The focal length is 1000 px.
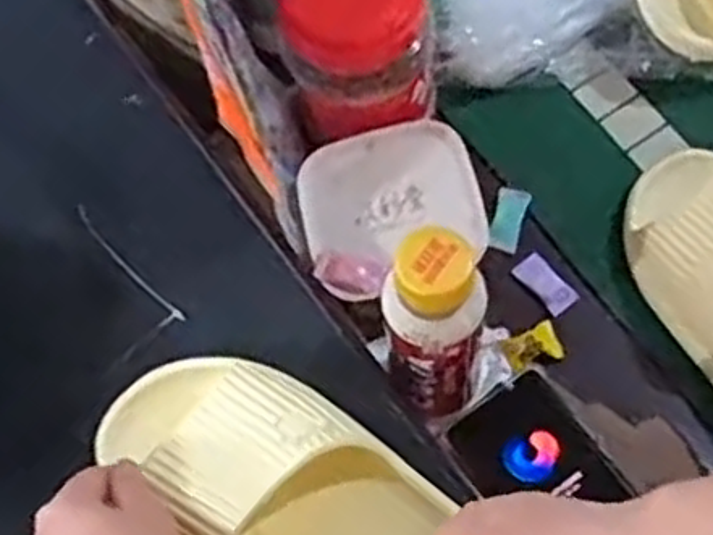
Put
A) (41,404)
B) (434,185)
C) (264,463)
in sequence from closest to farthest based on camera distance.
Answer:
(264,463), (41,404), (434,185)

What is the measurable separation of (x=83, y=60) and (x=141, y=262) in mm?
145

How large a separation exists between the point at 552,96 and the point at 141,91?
0.287 metres

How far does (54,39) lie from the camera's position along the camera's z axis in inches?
25.89

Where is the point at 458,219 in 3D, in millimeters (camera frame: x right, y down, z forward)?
(64, -29, 623)

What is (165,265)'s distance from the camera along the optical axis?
1.906 feet

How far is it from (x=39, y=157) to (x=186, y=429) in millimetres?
213

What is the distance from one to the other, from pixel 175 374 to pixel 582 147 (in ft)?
1.139

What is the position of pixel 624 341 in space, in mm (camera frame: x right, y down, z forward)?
(177, 50, 643)

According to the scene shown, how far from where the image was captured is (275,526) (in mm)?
492

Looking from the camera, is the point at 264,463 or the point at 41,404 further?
the point at 41,404

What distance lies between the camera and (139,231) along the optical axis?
588 millimetres

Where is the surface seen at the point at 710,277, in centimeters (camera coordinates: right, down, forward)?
(22.1, 0.7, 60.8)

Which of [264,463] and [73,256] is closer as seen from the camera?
[264,463]

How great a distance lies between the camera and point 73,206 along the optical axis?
59.3 centimetres

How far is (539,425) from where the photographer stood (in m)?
0.618

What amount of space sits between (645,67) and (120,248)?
38.8 cm

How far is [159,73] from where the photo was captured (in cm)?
66.2

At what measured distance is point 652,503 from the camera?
34.9 cm

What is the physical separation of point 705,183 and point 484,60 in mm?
182

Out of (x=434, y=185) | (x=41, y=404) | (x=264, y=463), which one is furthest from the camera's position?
(x=434, y=185)

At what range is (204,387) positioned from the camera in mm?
505
